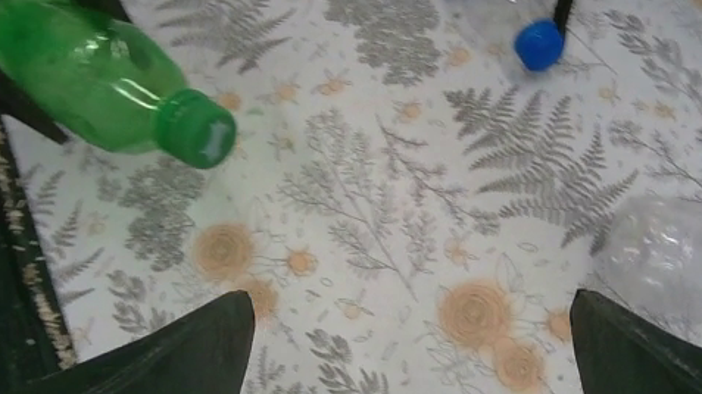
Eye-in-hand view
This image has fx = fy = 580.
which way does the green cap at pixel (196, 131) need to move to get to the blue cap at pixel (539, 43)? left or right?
Right.
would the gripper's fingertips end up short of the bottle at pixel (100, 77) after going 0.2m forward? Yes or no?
No.
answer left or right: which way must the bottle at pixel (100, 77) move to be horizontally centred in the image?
Right.
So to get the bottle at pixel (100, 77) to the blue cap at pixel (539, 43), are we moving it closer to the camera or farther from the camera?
Farther.
